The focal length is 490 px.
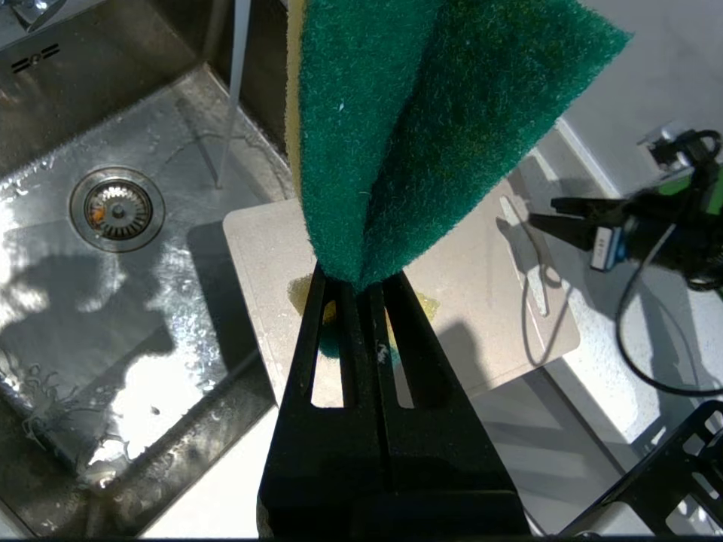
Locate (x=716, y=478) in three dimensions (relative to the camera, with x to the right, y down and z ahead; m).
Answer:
(0.387, 0.228, 0.565)

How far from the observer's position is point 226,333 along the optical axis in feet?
2.05

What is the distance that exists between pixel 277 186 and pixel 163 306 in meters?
0.23

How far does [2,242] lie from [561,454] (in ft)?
2.58

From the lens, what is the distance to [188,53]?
0.64m

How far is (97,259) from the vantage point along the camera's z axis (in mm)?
581

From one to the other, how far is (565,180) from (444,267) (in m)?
0.19

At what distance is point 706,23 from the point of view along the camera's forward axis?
0.47 meters

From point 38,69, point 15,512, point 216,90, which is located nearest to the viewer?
point 15,512

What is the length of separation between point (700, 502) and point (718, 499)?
2.2 cm

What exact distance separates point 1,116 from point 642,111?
2.191 ft

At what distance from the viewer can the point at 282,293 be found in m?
0.45

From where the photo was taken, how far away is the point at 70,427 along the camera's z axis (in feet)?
1.73

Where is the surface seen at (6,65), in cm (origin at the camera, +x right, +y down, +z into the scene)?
(-32.2, -18.8, 41.5)

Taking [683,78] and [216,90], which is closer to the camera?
[683,78]

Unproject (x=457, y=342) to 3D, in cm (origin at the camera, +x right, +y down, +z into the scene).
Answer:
(10.2, 7.9, 54.3)

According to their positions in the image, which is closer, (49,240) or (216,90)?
(49,240)

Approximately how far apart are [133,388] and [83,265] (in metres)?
0.16

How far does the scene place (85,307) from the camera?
0.56m

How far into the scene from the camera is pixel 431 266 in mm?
557

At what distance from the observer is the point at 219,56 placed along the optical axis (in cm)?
65.8

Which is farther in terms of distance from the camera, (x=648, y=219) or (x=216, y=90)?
(x=216, y=90)

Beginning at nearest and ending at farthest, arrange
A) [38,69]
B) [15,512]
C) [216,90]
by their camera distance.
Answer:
[15,512], [38,69], [216,90]
